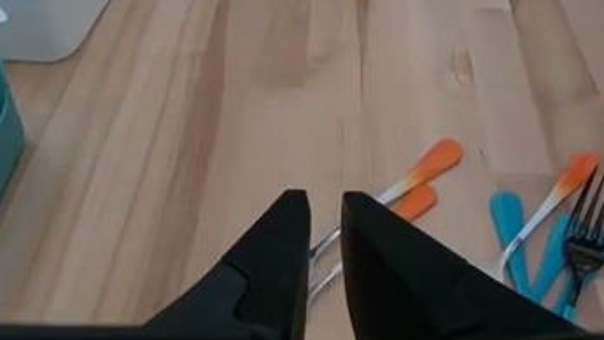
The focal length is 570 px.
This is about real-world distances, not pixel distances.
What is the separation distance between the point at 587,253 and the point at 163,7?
0.42 m

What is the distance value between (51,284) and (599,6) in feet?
1.66

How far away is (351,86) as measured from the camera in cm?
46.4

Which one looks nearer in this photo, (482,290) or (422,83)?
(482,290)

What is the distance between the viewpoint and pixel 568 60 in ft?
1.54

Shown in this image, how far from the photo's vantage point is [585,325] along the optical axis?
335 mm

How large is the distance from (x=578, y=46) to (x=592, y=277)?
8.64 inches

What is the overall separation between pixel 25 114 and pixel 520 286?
1.309 feet

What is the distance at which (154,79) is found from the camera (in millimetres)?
484

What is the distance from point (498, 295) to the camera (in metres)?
0.07

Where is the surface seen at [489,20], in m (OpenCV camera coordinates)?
(0.169, -0.135, 0.507)

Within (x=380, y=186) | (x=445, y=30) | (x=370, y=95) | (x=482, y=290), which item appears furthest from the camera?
(x=445, y=30)

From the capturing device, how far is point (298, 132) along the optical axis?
1.433ft

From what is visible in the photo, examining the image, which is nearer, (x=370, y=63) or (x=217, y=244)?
(x=217, y=244)

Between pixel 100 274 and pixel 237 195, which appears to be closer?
pixel 100 274

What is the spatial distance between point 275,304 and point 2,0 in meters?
0.48

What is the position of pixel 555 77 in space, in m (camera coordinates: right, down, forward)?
(0.204, -0.074, 0.458)

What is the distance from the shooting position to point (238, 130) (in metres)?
0.44

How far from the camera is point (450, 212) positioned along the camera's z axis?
385mm

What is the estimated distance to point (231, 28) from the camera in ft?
1.71

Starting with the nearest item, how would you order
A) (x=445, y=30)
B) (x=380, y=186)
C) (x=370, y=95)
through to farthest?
(x=380, y=186) → (x=370, y=95) → (x=445, y=30)

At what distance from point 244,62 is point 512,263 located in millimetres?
270

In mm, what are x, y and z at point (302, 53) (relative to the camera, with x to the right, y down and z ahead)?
(0, -103, 495)
